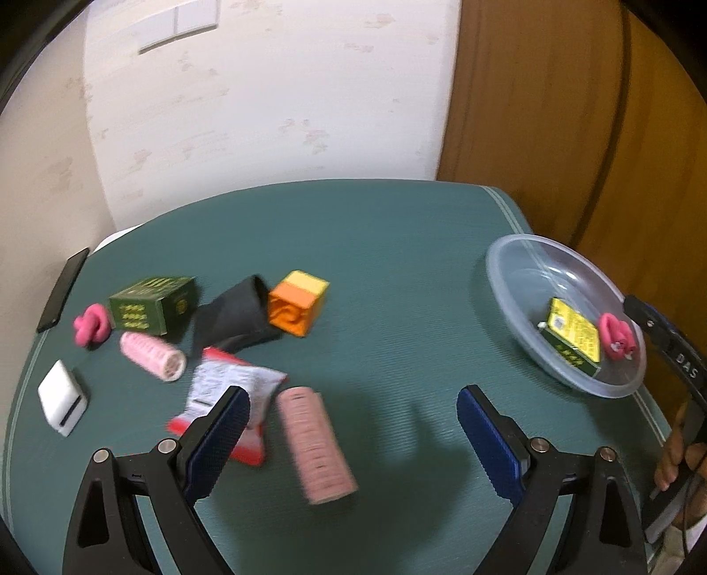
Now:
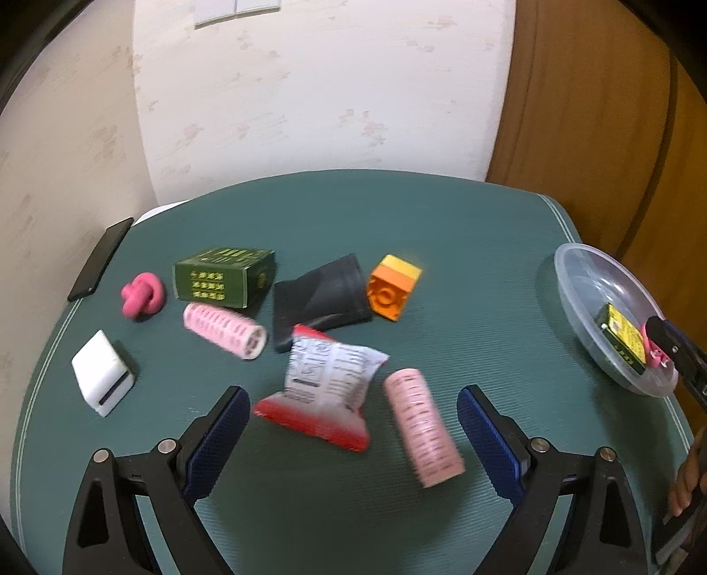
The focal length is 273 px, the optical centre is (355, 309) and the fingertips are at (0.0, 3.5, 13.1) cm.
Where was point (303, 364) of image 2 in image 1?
[203, 386]
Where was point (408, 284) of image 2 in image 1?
[307, 300]
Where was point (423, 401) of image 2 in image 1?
[308, 420]
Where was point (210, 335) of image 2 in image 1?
[140, 360]
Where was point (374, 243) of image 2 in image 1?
[296, 256]
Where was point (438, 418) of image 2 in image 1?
[328, 435]
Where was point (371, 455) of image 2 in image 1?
[267, 470]
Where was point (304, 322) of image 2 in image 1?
[214, 345]
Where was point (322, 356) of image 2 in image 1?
[218, 377]
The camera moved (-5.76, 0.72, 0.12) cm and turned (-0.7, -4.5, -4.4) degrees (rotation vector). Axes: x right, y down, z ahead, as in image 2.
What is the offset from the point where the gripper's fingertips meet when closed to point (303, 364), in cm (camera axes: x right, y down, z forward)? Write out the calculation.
In image 1: (203, 386)
Lens distortion: too large to triangulate
Depth by eye ≈ 16.0 cm
Right of the camera = (x - centre x) × depth / focal length = (303 - 355) × 16.0 / 273 = -3.0 cm
Down from the camera = (y - centre y) × depth / focal length = (364 - 309) × 16.0 / 273 = 3.2 cm
From the fingertips = (right, down, depth) - fingertips = (-3.0, 3.2, 16.0) - (0.0, 3.5, 13.1) = (-3.0, -0.3, 2.9) cm
Is that point where the fingertips would close? no
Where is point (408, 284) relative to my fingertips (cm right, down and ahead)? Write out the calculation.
In image 1: (307, 300)
Lens distortion: small
Without the rotation = (307, 300) rotated by (0.7, 4.5, 4.4) degrees = (330, 294)
Parallax in x = 330 - 408 = -78 px
Pixels from centre = 330 - 355 = -25 px
Depth = (focal length × move right - pixels from centre × move ahead) / parallax = (273 × (-5.76) - (-25) × 0.12) / (-78) = (-1572.48 - (-3)) / (-78) = -1569.48 / (-78) = 20.1 cm
Right of the camera = (x - centre x) × depth / focal length = (408 - 355) × 20.1 / 273 = 3.9 cm
Down from the camera = (y - centre y) × depth / focal length = (284 - 309) × 20.1 / 273 = -1.8 cm
From the fingertips = (right, down, depth) - fingertips = (3.9, -1.8, 20.1) - (0.0, 3.5, 13.1) = (3.9, -5.3, 7.0) cm
Is that point where the fingertips would close? no
